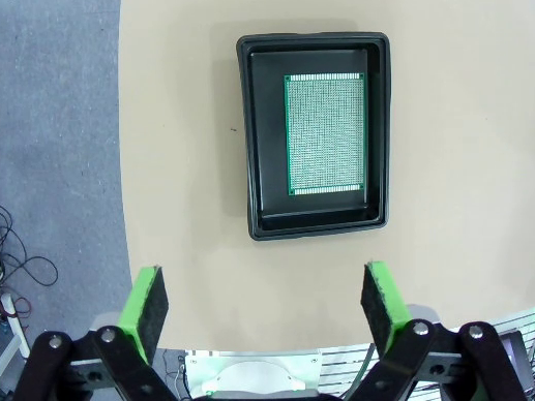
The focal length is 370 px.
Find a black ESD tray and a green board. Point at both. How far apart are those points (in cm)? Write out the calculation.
Black ESD tray: pixel (269, 57), depth ~ 33.7 cm
Green board: pixel (324, 103), depth ~ 35.2 cm
Gap in the image plane ~ 6.7 cm
Depth gap = 35.2 - 33.7 = 1.5 cm
Total distance = sqrt(gap in the image plane**2 + depth gap**2) = sqrt(6.7**2 + 1.5**2) = 6.9 cm
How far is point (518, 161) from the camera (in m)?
0.39
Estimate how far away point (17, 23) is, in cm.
105.5
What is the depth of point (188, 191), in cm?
36.5
